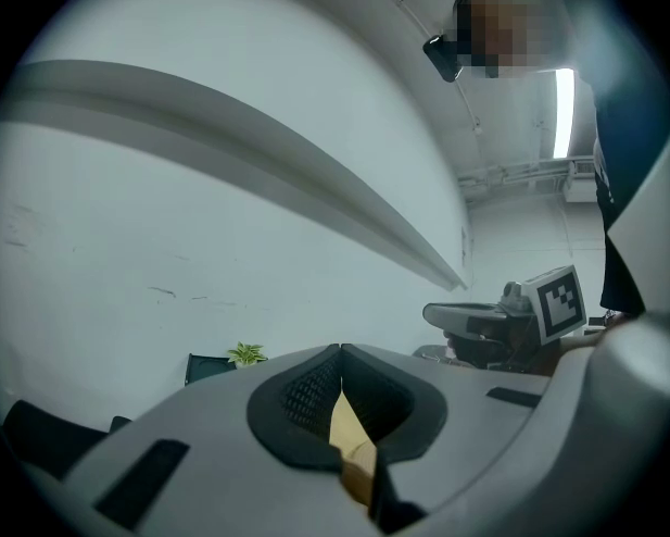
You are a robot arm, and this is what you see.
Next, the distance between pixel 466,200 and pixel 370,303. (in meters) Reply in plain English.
I'd say 3.154 m.
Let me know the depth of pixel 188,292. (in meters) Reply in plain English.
That's 0.355 m.
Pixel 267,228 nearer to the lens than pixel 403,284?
Yes.
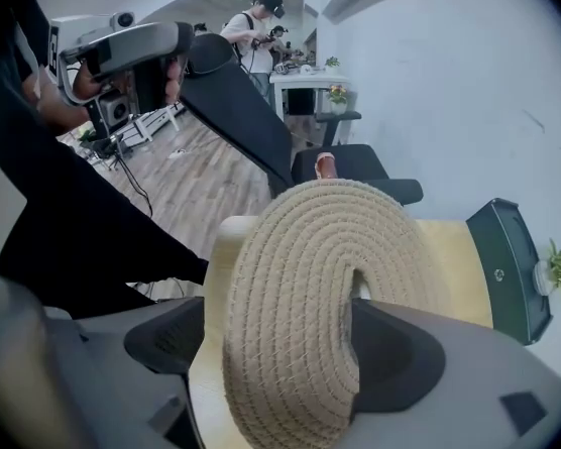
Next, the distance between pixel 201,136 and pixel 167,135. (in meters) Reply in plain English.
I'd say 0.944 m.
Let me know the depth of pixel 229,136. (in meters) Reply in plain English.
That's 0.313 m.
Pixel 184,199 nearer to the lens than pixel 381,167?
No.
